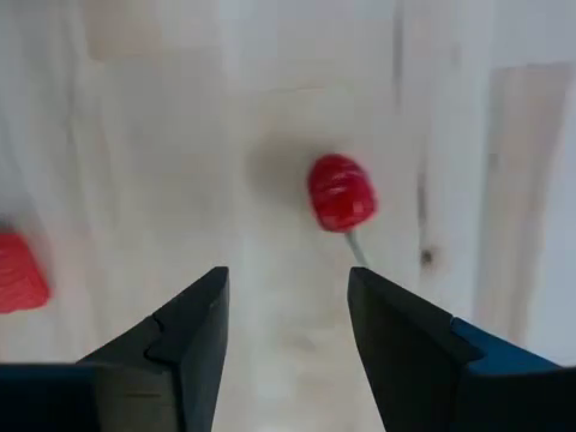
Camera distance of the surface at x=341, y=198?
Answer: About 12.6 cm.
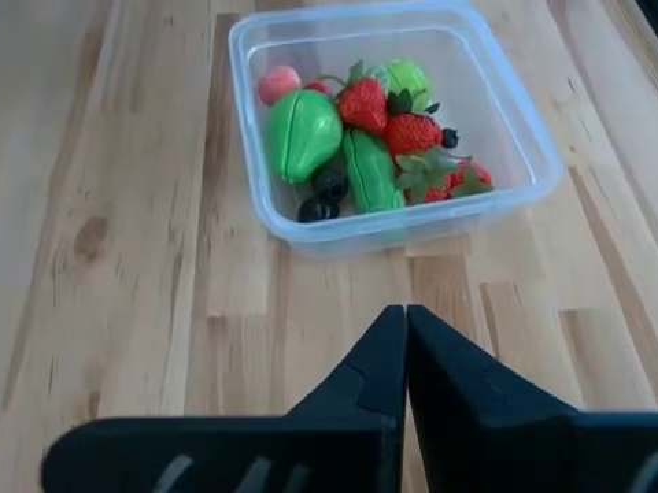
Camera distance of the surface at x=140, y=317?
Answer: About 26.9 cm.
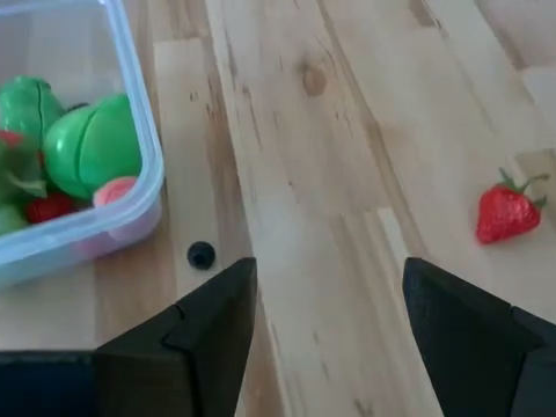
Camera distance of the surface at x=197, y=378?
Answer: About 6.1 cm.
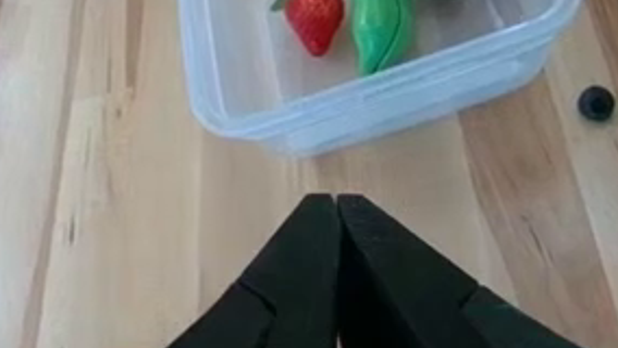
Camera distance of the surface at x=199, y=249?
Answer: About 34.3 cm.
